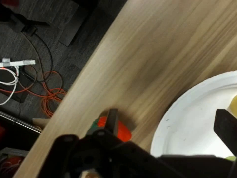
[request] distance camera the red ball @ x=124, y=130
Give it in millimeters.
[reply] 213 mm
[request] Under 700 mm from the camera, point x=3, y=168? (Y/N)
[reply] N
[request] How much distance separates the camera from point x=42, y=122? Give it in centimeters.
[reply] 144.8 cm
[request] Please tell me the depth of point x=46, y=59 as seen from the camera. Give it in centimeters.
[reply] 130.2 cm
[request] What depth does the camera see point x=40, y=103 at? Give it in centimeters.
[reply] 140.6 cm
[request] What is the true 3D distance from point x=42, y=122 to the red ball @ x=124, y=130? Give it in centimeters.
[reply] 138.6 cm
